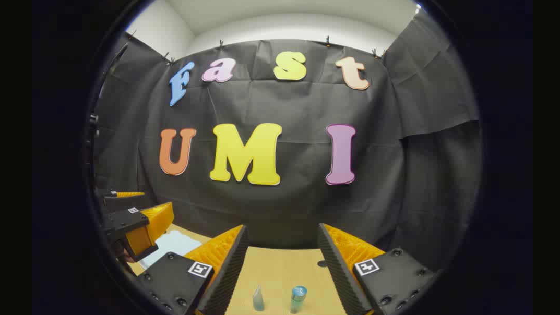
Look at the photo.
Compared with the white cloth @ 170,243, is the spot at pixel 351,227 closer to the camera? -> No
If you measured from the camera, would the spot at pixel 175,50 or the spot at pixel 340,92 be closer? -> The spot at pixel 340,92
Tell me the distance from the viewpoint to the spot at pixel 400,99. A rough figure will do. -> 84 cm
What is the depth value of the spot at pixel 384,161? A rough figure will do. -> 80 cm
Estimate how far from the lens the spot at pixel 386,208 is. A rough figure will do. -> 76 cm
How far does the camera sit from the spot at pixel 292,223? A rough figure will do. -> 75 cm
